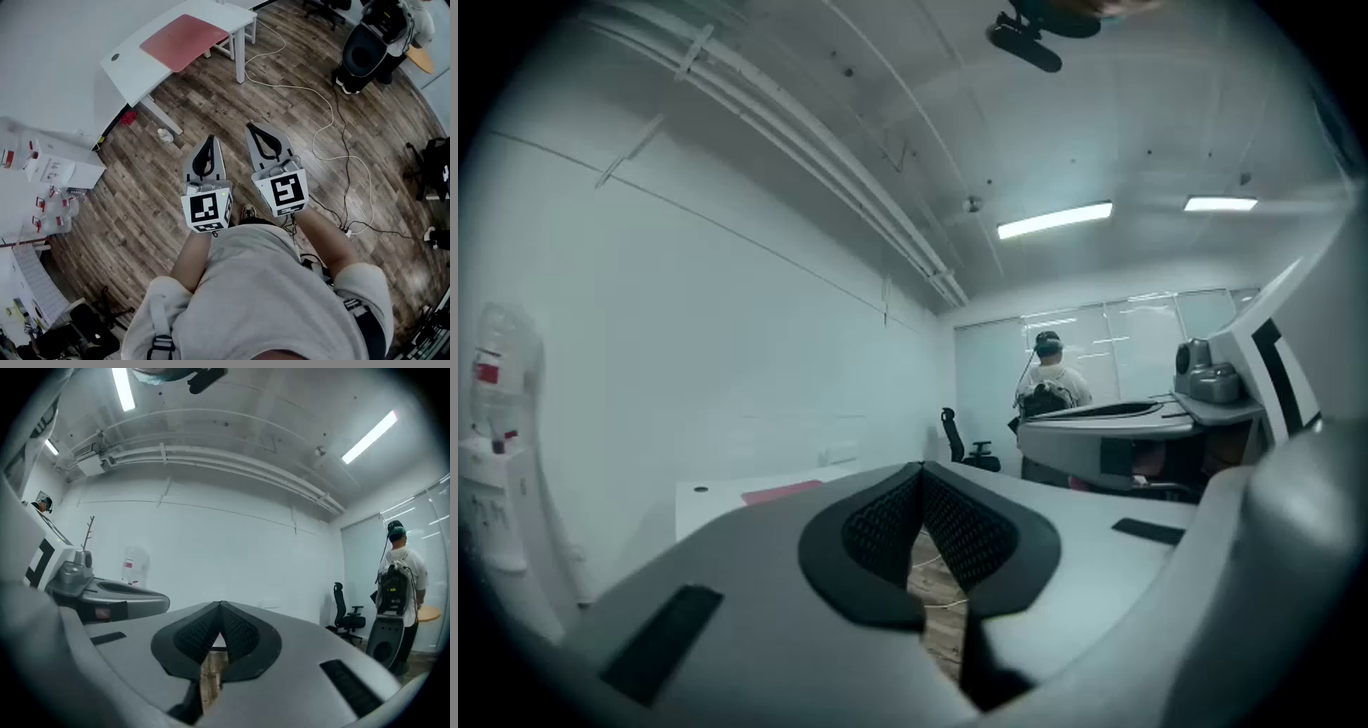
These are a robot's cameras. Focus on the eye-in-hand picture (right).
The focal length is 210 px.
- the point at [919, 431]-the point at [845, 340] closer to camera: the point at [845, 340]
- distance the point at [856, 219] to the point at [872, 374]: 5.2 feet
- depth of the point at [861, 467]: 5.4 feet
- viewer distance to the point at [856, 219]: 6.3 feet
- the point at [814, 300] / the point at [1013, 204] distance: 8.4 feet
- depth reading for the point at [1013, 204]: 7.1 feet
